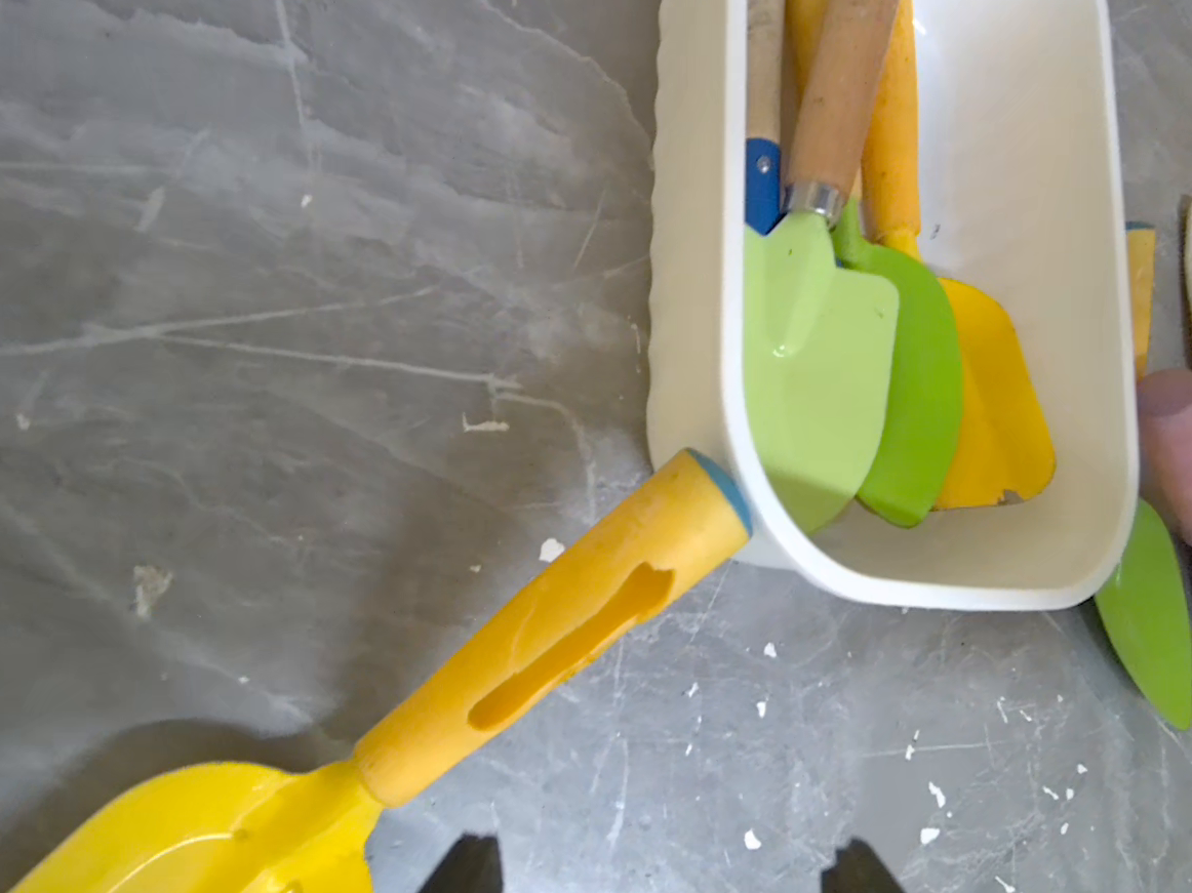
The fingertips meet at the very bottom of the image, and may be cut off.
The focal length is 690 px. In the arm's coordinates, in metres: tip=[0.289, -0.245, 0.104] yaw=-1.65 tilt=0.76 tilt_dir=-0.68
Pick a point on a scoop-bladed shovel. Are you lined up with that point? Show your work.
Scoop-bladed shovel: at (426, 740)
Going straight down, the gripper lands at: (469, 739)
Gap right in the picture: about -0.018 m
Gap up in the picture: about 0.006 m
Picture right, in the arm's axes = (cos(yaw), sin(yaw)) = (cos(-1.65), sin(-1.65)) = (-0.079, -0.997)
Picture up, in the arm's axes = (-sin(yaw), cos(yaw)) = (0.997, -0.079)
Move = gap right * picture right + gap up * picture up = -0.018 * (-0.079, -0.997) + 0.006 * (0.997, -0.079) = (0.007, 0.017) m
Goal = tip + move = (0.289, -0.245) + (0.007, 0.017) = (0.296, -0.228) m
Length of the move = sqrt(0.007^2 + 0.017^2) = 0.018 m
Lined up (within 0.02 m)? 0.018 < 0.02, so yes
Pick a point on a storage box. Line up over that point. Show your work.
Storage box: at (1029, 107)
Going straight down, the gripper lands at: (469, 739)
Gap right in the picture: about 0.198 m
Gap up in the picture: about 0.208 m
Picture right, in the arm's axes = (cos(yaw), sin(yaw)) = (cos(-1.65), sin(-1.65)) = (-0.079, -0.997)
Picture up, in the arm's axes = (-sin(yaw), cos(yaw)) = (0.997, -0.079)
Move = gap right * picture right + gap up * picture up = 0.198 * (-0.079, -0.997) + 0.208 * (0.997, -0.079) = (0.192, -0.214) m
Goal = tip + move = (0.289, -0.245) + (0.192, -0.214) = (0.481, -0.459) m
Length of the move = sqrt(0.192^2 + (-0.214)^2) = 0.288 m
Lined up before moving (within 0.02 m)? 0.288 >= 0.02, so no
